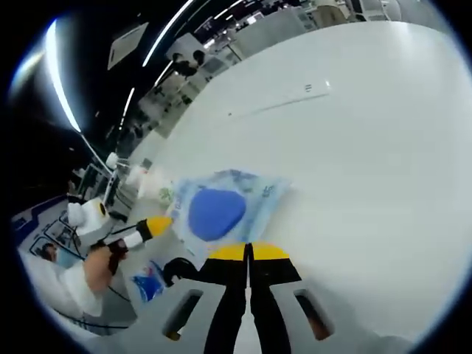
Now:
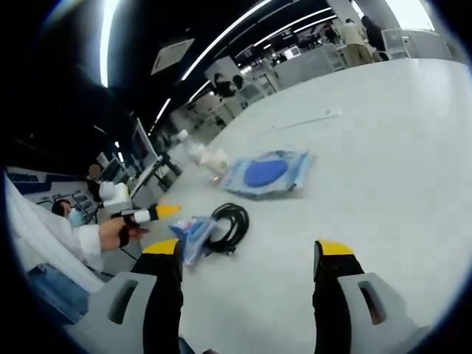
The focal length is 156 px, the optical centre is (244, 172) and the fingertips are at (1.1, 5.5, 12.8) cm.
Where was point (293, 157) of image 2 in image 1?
[253, 189]
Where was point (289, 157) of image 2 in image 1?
[248, 188]
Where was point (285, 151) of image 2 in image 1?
[242, 173]
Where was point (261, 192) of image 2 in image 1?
[210, 248]
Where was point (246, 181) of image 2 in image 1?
[191, 226]
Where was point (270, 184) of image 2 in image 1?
[221, 239]
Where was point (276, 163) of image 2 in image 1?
[230, 197]
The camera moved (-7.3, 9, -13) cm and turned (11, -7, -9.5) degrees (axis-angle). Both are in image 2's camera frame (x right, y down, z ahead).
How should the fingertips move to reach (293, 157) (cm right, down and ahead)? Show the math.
In image 1: (253, 189)
Lens distortion: small
Without the rotation = (253, 189) rotated by (-11, 7, 9.5) degrees = (267, 224)
Shift in y = 224 - 157 = 67 px
Pixels from centre = 224 - 172 = 52 px
Depth = (focal length · move down - pixels from centre · move ahead) / shift = (156 · 9 - 52 · (-13)) / 67 = (1404 - (-676)) / 67 = 2080 / 67 = 31.0 cm
Right of the camera ≈ 9.9 cm
Down from the camera ≈ -3.0 cm
From the fingertips = (right, down, depth) - fingertips = (9.9, -3.0, 31.0) - (1.1, 5.5, 12.8) = (8.8, -8.5, 18.2) cm
Between the fingers? no
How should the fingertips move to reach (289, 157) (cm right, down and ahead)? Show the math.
In image 1: (248, 188)
Lens distortion: small
Without the rotation = (248, 188) rotated by (-11, 7, 9.5) degrees = (262, 222)
Shift in y = 222 - 157 = 65 px
Pixels from centre = 222 - 172 = 50 px
Depth = (focal length · move down - pixels from centre · move ahead) / shift = (156 · 9 - 50 · (-13)) / 65 = (1404 - (-650)) / 65 = 2054 / 65 = 31.6 cm
Right of the camera ≈ 9.3 cm
Down from the camera ≈ -3.1 cm
From the fingertips = (right, down, depth) - fingertips = (9.3, -3.1, 31.6) - (1.1, 5.5, 12.8) = (8.2, -8.6, 18.8) cm
Between the fingers? no
